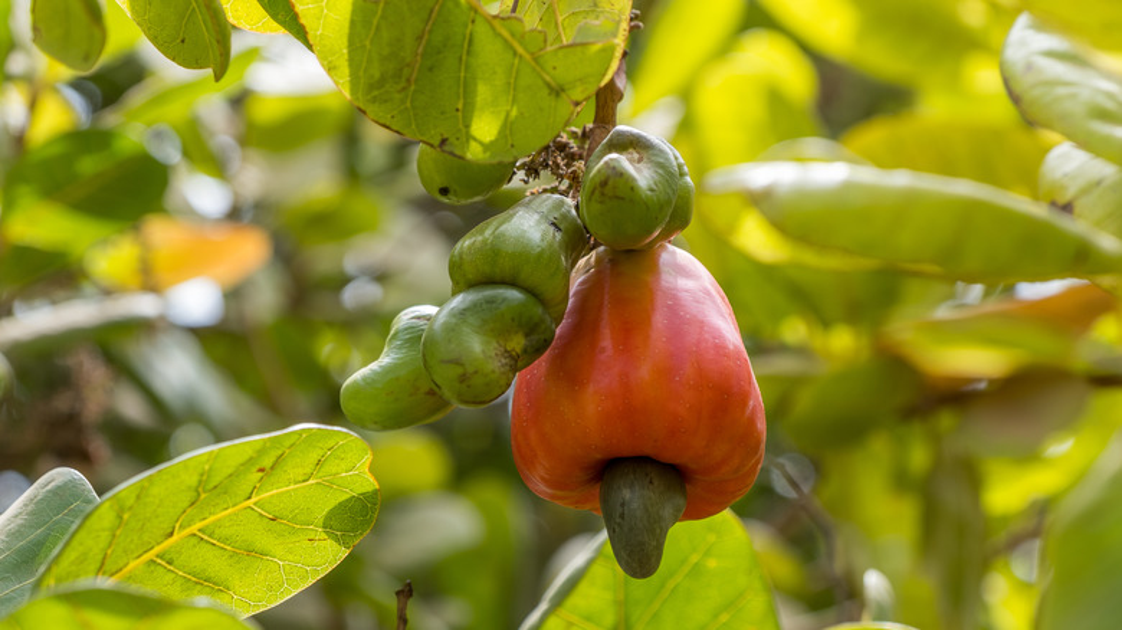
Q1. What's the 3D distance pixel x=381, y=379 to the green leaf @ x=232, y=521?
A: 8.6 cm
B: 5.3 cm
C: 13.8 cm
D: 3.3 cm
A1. B: 5.3 cm

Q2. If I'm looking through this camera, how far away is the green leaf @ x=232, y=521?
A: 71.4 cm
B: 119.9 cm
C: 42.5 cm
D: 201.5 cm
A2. C: 42.5 cm

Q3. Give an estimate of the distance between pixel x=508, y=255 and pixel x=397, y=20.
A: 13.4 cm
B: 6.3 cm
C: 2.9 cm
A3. B: 6.3 cm

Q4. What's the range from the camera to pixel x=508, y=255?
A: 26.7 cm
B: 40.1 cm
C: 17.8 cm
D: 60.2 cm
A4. B: 40.1 cm

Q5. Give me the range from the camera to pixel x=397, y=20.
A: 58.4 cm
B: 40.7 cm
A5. B: 40.7 cm

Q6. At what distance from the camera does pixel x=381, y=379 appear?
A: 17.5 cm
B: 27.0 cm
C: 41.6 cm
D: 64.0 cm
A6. C: 41.6 cm

